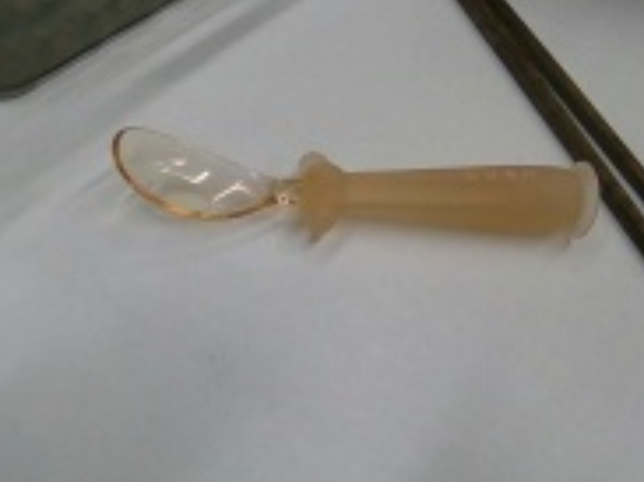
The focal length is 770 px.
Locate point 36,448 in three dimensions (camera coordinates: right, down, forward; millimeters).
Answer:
(-59, 43, 151)

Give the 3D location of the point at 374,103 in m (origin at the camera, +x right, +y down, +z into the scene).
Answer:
(0.017, -0.044, 0.254)

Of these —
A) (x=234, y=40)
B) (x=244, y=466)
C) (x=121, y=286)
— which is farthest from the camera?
(x=234, y=40)

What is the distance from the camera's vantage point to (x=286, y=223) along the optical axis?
0.209 metres

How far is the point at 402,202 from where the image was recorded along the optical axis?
0.703 feet

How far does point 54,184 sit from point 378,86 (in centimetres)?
11.3

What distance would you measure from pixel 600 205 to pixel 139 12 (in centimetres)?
15.9

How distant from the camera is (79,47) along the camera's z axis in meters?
0.239

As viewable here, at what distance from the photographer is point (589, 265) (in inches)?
8.56

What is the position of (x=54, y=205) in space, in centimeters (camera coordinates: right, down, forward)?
(-7.1, -0.9, 19.9)

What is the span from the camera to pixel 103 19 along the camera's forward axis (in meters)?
0.242

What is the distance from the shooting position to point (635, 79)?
0.292 m

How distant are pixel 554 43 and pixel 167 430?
0.716 ft

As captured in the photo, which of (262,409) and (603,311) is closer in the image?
(262,409)

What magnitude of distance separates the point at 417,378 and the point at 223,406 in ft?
0.153

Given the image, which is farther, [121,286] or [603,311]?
[603,311]

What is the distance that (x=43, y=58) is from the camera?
22.7cm

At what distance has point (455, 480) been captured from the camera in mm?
163

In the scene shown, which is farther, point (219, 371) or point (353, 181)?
point (353, 181)

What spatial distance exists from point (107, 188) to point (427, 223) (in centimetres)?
8.9

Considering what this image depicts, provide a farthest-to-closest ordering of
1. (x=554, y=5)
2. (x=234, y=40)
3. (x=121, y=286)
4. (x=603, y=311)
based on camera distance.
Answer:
(x=554, y=5) > (x=234, y=40) > (x=603, y=311) > (x=121, y=286)

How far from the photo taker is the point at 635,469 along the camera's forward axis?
0.566 feet

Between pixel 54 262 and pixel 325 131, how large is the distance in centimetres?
9.5
